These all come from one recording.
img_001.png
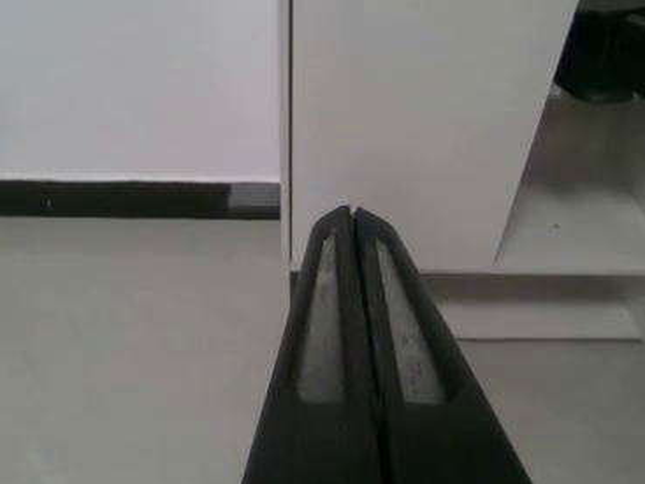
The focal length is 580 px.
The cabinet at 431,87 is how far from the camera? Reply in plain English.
Around 46.7 cm.

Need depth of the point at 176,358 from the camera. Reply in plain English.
Its depth is about 66.2 cm.

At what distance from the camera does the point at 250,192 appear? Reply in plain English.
About 81.3 cm.

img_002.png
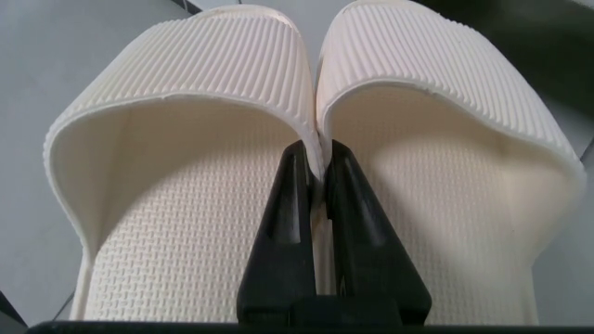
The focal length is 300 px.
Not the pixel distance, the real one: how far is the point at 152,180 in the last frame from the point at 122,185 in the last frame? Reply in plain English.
I'd say 3.1 cm.

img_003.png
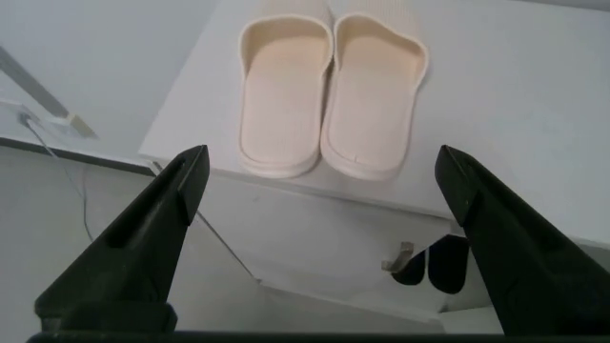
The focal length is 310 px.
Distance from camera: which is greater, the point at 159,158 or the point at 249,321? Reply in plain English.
The point at 249,321 is the farther one.

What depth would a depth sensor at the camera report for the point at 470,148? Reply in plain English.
Maybe 28.4 cm.

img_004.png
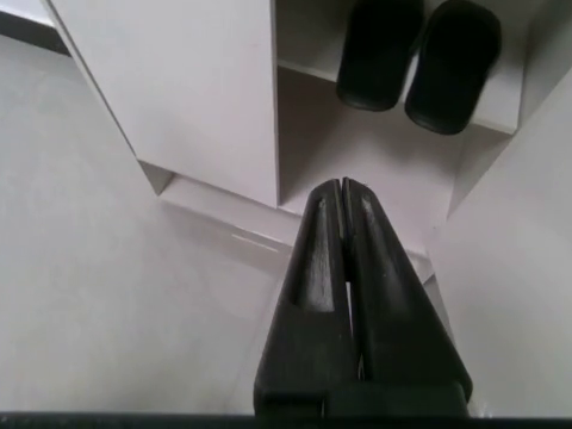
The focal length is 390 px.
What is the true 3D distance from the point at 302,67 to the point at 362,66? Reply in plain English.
roughly 7.1 cm

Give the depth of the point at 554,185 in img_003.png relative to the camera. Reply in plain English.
26.8 cm or so.

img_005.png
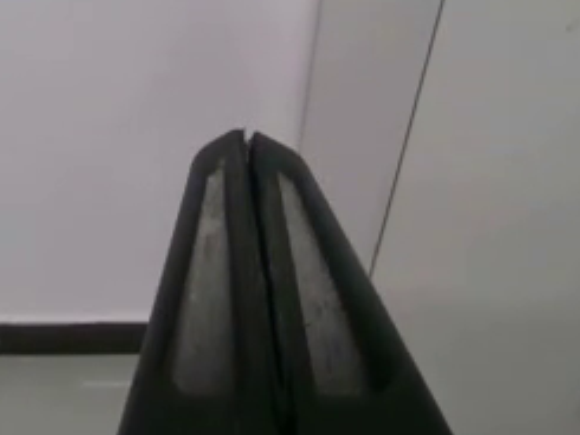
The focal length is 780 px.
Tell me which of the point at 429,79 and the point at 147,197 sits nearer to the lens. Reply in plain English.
That would be the point at 429,79.

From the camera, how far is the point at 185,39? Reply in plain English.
66.6 cm.

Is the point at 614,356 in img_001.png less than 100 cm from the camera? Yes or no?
Yes

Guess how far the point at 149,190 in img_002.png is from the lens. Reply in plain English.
Roughly 19.3 cm.

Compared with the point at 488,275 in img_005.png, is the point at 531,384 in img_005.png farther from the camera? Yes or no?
Yes

